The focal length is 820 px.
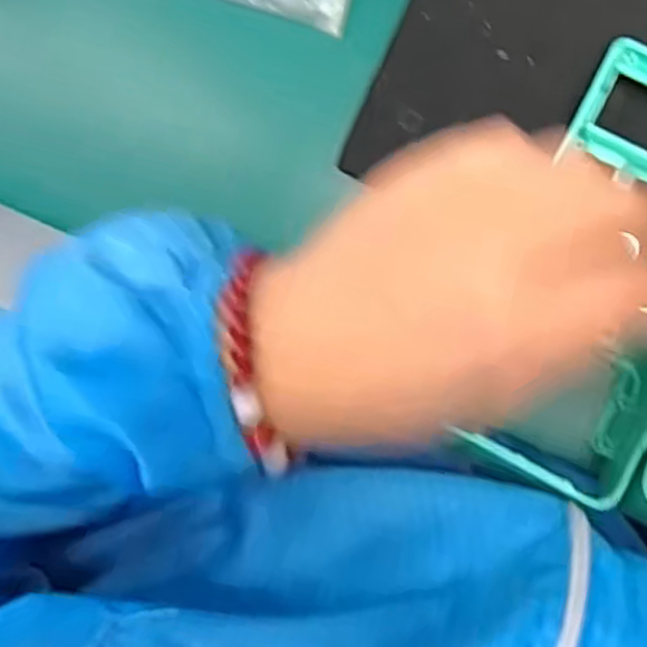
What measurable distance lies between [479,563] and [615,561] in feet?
0.160

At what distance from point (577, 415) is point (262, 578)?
0.143 meters

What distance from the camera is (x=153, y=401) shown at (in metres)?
0.267

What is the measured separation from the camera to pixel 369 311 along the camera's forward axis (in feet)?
0.820

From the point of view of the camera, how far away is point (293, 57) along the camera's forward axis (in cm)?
49.9

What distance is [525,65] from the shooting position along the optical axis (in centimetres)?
33.1

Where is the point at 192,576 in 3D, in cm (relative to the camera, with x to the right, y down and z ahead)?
(-4.7, 9.5, 37.3)

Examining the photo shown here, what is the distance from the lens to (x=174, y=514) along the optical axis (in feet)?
1.288

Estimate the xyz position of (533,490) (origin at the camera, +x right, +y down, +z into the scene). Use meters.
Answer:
(0.083, 0.062, 0.327)

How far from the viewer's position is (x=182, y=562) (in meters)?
0.378

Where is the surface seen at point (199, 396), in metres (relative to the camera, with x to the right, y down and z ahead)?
(-0.035, 0.019, 0.272)

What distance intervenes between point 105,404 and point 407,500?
0.135m

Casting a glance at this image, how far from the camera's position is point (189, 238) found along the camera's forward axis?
29.4 cm

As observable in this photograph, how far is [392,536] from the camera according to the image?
0.338m

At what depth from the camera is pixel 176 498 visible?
39.7 cm
